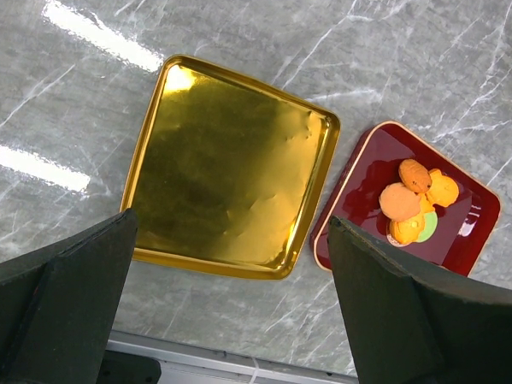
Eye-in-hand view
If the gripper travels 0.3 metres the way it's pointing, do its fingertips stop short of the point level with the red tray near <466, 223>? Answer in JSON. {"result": false}
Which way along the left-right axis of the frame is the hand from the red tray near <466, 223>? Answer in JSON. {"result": "left"}
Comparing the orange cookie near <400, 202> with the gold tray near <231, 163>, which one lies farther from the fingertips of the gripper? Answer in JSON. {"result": "orange cookie"}
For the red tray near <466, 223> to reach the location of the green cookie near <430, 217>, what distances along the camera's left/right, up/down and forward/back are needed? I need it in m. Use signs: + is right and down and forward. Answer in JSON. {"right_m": -0.066, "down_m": -0.012, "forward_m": -0.035}
